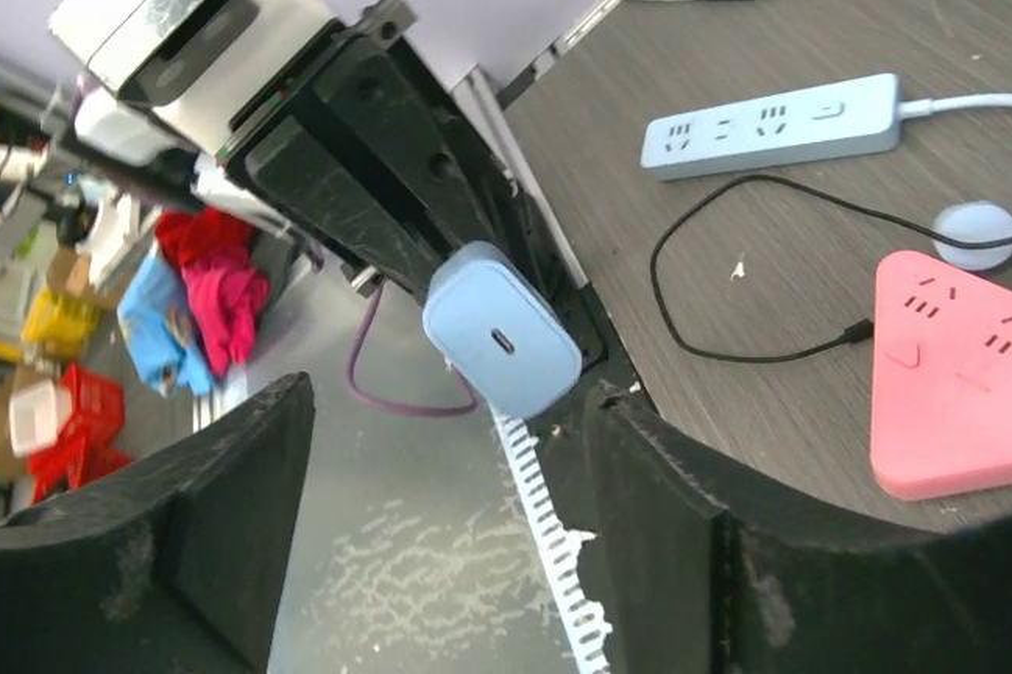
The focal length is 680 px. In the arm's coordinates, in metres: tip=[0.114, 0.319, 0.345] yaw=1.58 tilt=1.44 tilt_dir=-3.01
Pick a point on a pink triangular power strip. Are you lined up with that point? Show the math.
Pink triangular power strip: pixel (998, 373)
Going straight down, the gripper lands at: (842, 568)
Offset right in the picture ≈ 0.100 m
Offset up in the picture ≈ 0.075 m
Picture right, in the arm's axes = (cos(yaw), sin(yaw)) = (cos(1.58), sin(1.58)) = (-0.009, 1.000)
Picture up, in the arm's axes = (-sin(yaw), cos(yaw)) = (-1.000, -0.009)
Move = offset right × picture right + offset up × picture up = 0.100 × (-0.009, 1.000) + 0.075 × (-1.000, -0.009) = (-0.076, 0.099) m
Target = tip + move = (0.114, 0.319) + (-0.076, 0.099) = (0.038, 0.418) m
Length of the move = √((-0.076)² + 0.099²) = 0.125 m
Lined up (within 0.02 m)? 0.125 ≥ 0.02, so no
